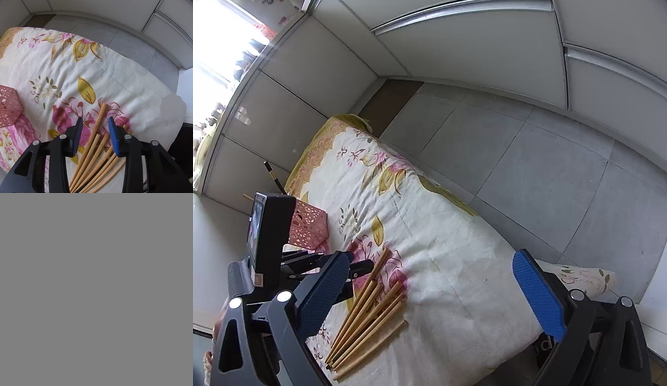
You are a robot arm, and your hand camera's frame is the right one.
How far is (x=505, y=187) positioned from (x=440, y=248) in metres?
0.39

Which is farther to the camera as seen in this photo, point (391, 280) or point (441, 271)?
point (391, 280)

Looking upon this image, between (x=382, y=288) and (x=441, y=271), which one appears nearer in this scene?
(x=441, y=271)

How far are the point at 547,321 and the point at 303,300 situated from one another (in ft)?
0.33

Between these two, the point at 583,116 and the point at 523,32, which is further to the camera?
the point at 583,116

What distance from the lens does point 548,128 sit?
0.53m

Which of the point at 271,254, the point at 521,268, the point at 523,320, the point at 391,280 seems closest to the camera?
the point at 521,268

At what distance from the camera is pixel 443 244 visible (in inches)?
9.15

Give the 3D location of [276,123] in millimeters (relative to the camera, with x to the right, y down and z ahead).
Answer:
(-856, -393, 848)

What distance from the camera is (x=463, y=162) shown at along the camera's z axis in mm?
660

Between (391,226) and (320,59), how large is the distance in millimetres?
1109

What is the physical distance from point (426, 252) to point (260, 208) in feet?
0.62

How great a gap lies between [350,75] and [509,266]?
1.26 metres

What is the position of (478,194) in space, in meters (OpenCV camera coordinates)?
(0.141, 0.005, 0.590)

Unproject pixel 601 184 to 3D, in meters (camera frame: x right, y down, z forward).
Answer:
(0.451, -0.025, 0.399)

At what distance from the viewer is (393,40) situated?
0.64 m

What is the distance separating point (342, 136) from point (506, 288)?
1.660 ft

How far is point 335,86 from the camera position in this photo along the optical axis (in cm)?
98.5

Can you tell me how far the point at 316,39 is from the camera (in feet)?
2.45

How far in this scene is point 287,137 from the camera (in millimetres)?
936

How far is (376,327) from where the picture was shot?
23.0 centimetres

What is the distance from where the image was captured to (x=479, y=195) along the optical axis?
58.7 centimetres

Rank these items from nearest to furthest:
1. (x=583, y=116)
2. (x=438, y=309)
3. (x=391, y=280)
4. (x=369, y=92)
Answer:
1. (x=438, y=309)
2. (x=391, y=280)
3. (x=583, y=116)
4. (x=369, y=92)
